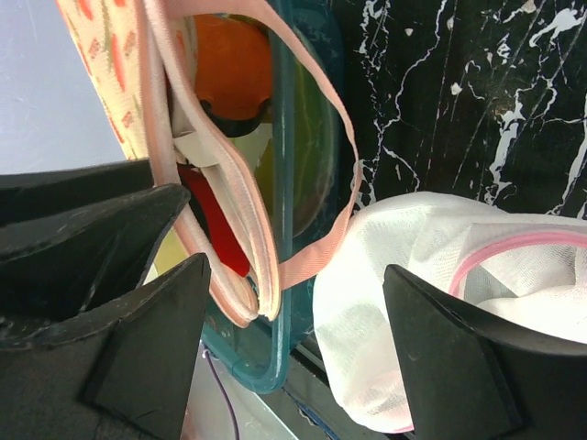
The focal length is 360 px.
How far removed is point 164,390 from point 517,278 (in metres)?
0.170

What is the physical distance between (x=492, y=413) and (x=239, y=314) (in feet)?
0.632

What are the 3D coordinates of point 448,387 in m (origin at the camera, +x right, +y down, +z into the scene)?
(0.036, 0.038, 0.083)

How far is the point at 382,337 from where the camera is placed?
249 millimetres

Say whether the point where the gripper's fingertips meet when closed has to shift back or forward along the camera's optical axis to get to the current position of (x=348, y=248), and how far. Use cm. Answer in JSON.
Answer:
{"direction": "forward", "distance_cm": 8.2}

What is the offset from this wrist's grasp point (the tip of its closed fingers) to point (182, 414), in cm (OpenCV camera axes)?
(-3.5, 4.2, -3.4)

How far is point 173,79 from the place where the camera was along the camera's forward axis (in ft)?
0.547

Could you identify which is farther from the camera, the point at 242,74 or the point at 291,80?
the point at 242,74

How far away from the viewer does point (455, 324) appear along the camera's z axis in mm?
82

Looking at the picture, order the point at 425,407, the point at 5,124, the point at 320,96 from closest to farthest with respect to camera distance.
the point at 425,407 → the point at 320,96 → the point at 5,124

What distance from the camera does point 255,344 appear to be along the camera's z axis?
0.396m

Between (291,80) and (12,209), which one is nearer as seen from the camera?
(12,209)

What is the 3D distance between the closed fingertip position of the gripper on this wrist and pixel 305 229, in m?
0.163

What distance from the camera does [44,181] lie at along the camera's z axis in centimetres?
16.2

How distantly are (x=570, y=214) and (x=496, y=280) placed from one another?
0.164 ft

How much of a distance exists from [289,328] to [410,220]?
0.399ft

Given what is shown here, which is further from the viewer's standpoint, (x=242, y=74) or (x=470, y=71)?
(x=242, y=74)

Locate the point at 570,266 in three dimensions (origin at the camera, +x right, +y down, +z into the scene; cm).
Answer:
(12.1, 1.9, 15.6)

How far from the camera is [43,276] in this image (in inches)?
5.67

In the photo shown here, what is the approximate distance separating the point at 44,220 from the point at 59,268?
0.81 inches

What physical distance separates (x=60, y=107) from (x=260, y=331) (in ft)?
1.787

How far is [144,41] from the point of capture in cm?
16.1

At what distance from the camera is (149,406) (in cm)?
8.9

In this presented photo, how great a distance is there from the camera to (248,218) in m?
0.209

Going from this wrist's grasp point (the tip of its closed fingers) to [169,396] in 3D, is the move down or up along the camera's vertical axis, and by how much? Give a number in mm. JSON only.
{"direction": "down", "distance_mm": 31}

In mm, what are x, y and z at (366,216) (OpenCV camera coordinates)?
(42, -4, 219)

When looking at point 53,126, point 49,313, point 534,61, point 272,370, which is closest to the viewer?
point 49,313
